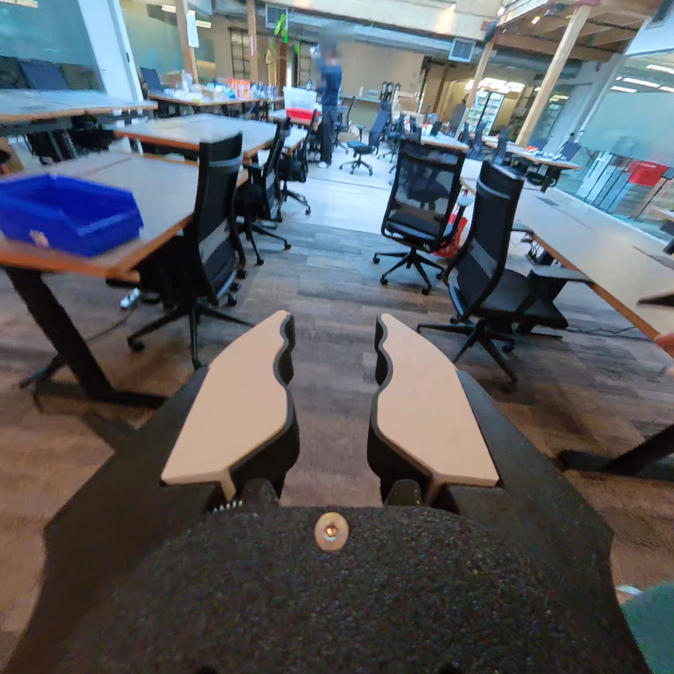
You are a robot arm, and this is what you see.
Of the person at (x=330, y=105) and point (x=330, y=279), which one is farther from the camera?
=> the person at (x=330, y=105)
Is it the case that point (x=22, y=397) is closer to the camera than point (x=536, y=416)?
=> yes
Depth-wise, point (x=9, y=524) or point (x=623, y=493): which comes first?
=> point (x=9, y=524)
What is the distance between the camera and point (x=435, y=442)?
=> 7 centimeters
